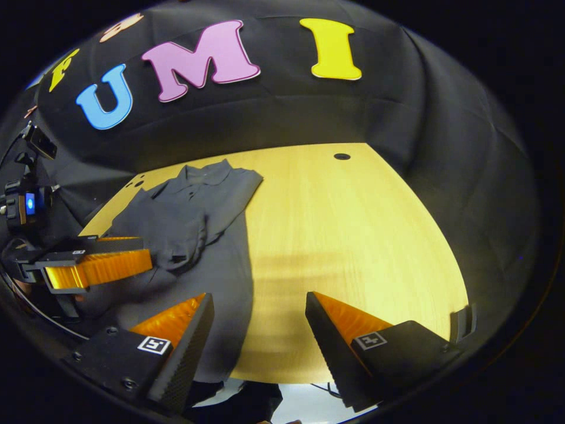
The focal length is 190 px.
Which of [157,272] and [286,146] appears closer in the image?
[157,272]

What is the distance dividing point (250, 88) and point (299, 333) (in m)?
0.680

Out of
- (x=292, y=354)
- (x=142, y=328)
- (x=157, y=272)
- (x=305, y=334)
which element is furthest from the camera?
(x=157, y=272)

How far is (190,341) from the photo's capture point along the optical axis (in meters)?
0.069

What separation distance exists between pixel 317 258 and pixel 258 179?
28.9 cm

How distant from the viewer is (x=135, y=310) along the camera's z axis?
0.200 meters

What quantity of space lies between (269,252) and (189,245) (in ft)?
0.444

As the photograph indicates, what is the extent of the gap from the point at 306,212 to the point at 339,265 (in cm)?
14.2

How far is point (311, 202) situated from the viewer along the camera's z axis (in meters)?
0.394

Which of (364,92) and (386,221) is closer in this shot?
(386,221)

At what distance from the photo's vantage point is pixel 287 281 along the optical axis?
250 millimetres

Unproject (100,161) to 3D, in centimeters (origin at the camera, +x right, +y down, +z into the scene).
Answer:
(-92.0, -32.0, 60.1)

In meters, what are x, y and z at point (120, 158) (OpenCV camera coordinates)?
(-0.760, -0.308, 0.631)

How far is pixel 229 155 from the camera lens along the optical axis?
0.707 meters

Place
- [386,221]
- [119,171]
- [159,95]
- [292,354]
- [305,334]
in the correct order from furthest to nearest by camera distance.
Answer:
[119,171]
[159,95]
[386,221]
[305,334]
[292,354]

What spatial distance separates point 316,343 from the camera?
0.556 ft

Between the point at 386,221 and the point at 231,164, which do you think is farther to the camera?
the point at 231,164

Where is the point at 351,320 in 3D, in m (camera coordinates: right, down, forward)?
(0.046, 0.075, 0.095)

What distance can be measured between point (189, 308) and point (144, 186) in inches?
29.57

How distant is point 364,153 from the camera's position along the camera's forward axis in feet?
1.867

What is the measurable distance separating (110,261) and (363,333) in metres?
0.225

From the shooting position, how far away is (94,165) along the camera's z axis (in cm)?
59.5

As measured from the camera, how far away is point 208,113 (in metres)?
0.537
